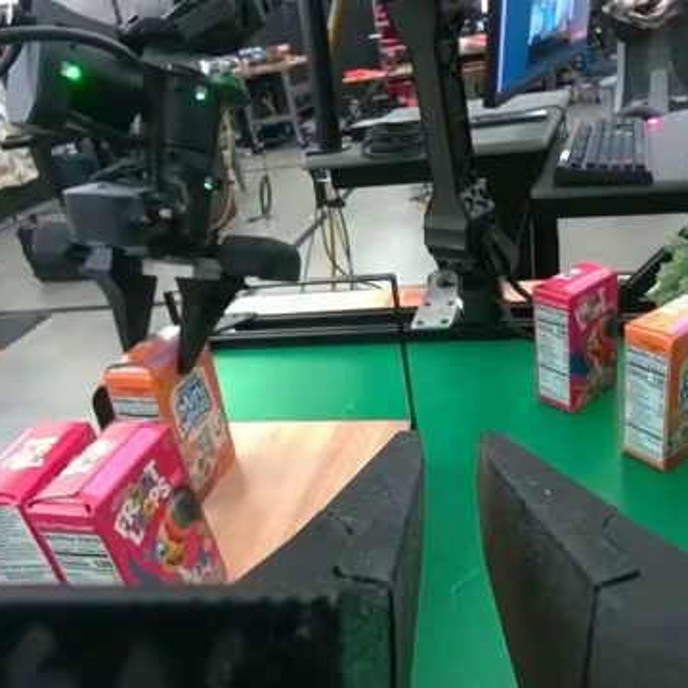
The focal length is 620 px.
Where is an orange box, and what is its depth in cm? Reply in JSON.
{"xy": [679, 335], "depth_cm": 44.9}
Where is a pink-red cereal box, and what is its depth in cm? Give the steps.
Location: (576, 295)
Opposite edges: (575, 266), (575, 409)
Apparent size = 409 - 266 = 143 px
Actual size ≈ 13.4 cm
Distance = focal length × actual size / apparent size = 620 × 13.4 / 143 = 58.1 cm
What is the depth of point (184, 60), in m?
0.411
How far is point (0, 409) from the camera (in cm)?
268.9
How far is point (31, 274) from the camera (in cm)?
445.7
